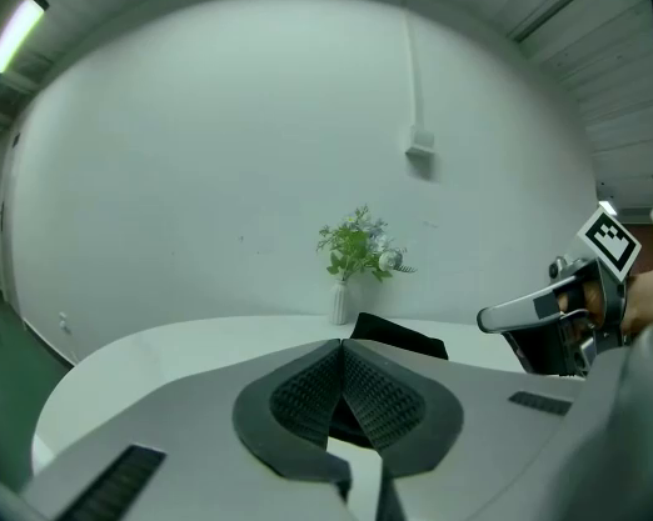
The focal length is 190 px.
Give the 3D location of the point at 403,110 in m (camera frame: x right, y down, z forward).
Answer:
(0.267, -0.533, 0.524)

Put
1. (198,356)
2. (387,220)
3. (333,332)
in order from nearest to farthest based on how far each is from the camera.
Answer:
(198,356) → (333,332) → (387,220)

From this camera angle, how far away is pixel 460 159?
0.556 metres

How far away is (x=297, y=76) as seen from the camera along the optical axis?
489 millimetres

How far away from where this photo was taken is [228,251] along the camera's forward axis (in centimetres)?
54.4

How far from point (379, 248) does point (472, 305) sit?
51.3cm

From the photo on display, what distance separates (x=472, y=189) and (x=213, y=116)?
3.174ft

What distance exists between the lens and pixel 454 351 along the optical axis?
1.272 ft

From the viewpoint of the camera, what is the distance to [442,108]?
52.9cm

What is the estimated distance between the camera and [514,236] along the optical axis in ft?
1.980

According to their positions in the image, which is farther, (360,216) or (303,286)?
(303,286)

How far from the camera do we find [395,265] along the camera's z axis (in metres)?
0.395

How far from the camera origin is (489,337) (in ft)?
1.435

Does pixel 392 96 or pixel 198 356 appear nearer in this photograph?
pixel 198 356

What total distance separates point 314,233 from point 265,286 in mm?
219

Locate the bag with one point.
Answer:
[399, 335]

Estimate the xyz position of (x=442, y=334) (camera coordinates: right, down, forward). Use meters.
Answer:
(0.334, 0.221, 0.480)

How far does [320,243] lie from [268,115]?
467 millimetres
